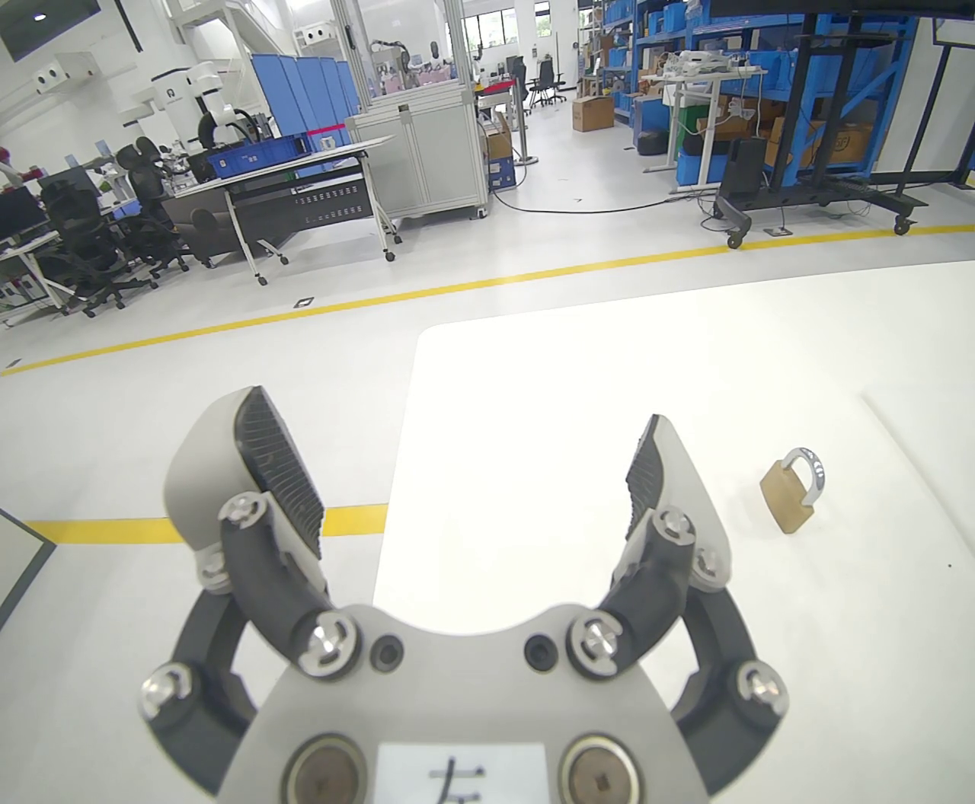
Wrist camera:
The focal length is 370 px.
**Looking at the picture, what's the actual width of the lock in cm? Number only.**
3.9

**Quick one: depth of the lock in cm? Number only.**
24.8

